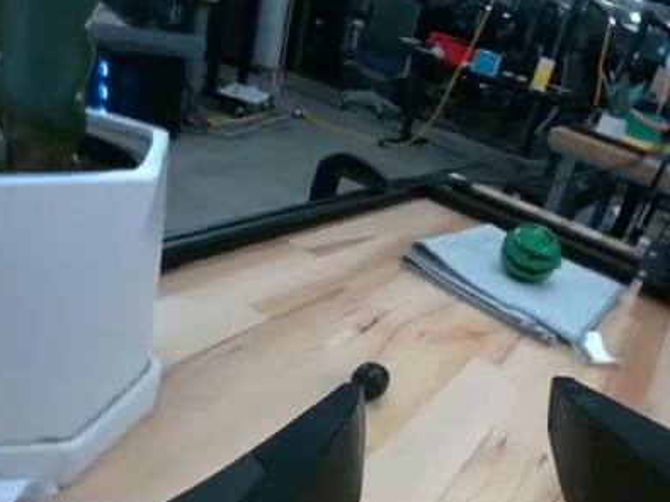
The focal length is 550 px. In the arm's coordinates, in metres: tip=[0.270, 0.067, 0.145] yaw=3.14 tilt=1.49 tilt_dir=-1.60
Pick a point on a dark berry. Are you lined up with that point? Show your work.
Dark berry: pixel (376, 380)
Spot straight below the gripper: below the picture
Gap right in the picture ≈ 0.011 m
Gap up in the picture ≈ 0.203 m
Picture right, in the arm's axes = (cos(yaw), sin(yaw)) = (cos(3.14), sin(3.14)) = (-1.000, 0.002)
Picture up, in the arm's axes = (-sin(yaw), cos(yaw)) = (-0.002, -1.000)
Move = gap right × picture right + gap up × picture up = 0.011 × (-1.000, 0.002) + 0.203 × (-0.002, -1.000) = (-0.011, -0.203) m
Target = tip + move = (0.270, 0.067) + (-0.011, -0.203) = (0.259, -0.136) m
Distance to move = √((-0.011)² + (-0.203)²) = 0.203 m
Lined up (within 0.02 m)? 0.203 ≥ 0.02, so no
